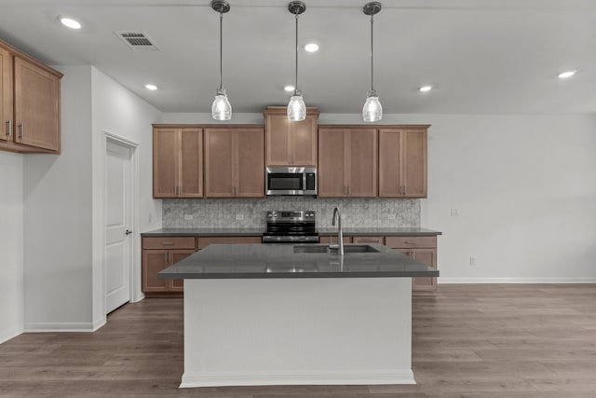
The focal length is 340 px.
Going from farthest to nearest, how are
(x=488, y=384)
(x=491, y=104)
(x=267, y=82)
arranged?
(x=491, y=104) → (x=267, y=82) → (x=488, y=384)

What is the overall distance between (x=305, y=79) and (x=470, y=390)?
10.2ft

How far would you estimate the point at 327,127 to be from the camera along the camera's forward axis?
4.75m

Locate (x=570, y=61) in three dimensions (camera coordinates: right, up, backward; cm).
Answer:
(259, 130, -323)

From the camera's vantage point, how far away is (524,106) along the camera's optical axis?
4777 mm

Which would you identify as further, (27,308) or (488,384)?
(27,308)

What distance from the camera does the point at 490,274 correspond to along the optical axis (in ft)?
17.0

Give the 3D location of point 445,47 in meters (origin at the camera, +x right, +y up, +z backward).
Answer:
(1.26, 1.29, -2.90)

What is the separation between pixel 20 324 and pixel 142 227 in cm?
155

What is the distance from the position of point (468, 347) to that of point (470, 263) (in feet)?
8.36

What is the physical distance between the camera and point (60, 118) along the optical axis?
128 inches

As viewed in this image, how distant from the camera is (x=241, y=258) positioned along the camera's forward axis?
234 cm

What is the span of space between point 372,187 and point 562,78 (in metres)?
2.42

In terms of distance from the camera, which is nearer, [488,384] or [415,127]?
[488,384]

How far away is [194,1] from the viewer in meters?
2.22

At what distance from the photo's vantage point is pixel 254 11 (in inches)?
92.5

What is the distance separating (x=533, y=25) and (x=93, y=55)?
11.9ft

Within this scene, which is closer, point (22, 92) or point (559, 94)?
point (22, 92)

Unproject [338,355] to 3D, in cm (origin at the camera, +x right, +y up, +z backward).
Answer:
(28, -107, -231)

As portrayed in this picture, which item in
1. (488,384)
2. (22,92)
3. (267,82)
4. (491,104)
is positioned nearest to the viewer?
(488,384)

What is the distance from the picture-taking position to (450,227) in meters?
5.20

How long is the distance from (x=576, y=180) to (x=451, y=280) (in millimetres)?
2472

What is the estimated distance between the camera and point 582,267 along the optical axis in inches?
205
